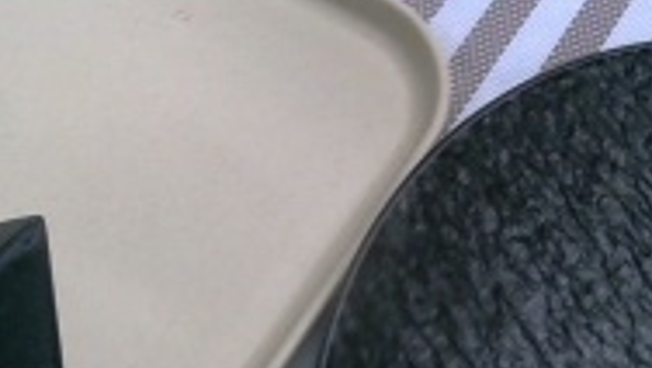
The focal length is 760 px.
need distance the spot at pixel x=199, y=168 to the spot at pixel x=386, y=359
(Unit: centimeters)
around 7.4 cm
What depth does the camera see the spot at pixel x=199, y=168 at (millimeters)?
around 198 mm
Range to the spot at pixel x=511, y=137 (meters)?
around 0.178 m
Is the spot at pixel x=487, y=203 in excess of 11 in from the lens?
no
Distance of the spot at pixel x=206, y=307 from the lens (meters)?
around 0.183 m
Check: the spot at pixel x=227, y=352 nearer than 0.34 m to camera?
yes
